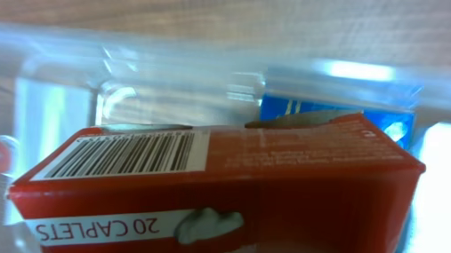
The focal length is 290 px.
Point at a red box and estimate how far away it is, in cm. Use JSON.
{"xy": [216, 222], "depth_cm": 5.1}
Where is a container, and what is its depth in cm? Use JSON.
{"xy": [42, 83], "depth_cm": 23.4}
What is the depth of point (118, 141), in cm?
6.2
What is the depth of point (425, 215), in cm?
14.3
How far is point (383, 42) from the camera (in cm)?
18.0
